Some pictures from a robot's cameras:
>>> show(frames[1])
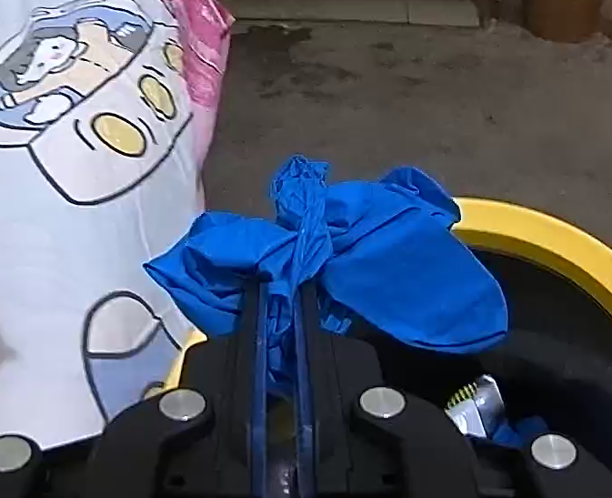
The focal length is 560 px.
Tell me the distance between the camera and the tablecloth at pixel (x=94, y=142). 37.4 centimetres.
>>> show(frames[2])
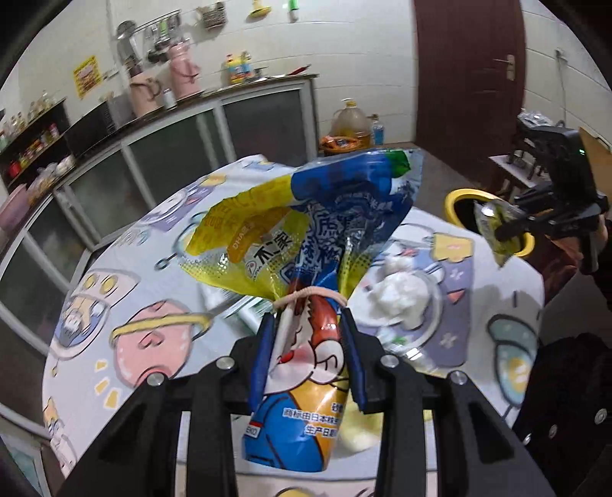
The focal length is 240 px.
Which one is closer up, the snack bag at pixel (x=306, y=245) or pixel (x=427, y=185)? The snack bag at pixel (x=306, y=245).
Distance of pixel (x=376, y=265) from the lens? 34.0 centimetres.
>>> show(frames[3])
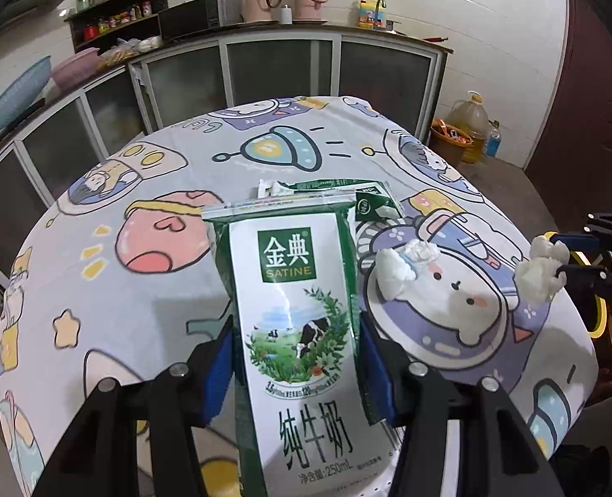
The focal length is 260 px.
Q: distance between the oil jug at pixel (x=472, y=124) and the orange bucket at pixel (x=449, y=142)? 46.3 centimetres.
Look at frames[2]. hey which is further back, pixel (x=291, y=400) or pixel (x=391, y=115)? Pixel (x=391, y=115).
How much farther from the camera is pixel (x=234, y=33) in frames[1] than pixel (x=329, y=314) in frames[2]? 131.4 centimetres.
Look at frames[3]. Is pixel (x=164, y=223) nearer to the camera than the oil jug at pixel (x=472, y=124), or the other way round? Pixel (x=164, y=223).
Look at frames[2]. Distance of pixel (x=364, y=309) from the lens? 29.2 centimetres.
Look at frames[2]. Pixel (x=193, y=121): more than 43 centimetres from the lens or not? Yes.
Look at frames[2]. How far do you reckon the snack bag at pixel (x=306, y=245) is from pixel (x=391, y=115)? 224.0 centimetres.
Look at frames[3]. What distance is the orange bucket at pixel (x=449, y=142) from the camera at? 114.5 centimetres.
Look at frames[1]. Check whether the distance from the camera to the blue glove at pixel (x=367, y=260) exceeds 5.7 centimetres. Yes.
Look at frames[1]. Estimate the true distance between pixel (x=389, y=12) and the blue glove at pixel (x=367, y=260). 129.9 centimetres.
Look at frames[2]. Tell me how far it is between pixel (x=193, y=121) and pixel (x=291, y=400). 131.6 centimetres.
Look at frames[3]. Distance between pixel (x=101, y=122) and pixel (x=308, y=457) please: 177.6 centimetres.
